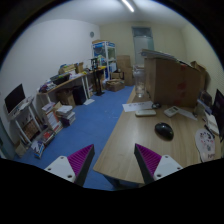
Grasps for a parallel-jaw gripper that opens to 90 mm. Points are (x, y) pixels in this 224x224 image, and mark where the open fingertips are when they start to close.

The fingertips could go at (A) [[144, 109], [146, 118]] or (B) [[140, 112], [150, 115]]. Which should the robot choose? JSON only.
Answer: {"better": "A", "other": "too_narrow"}

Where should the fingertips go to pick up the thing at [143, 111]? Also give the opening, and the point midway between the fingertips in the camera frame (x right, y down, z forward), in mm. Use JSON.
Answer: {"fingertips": [[146, 109], [152, 118]], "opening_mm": 89, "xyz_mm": [212, 11, 471]}

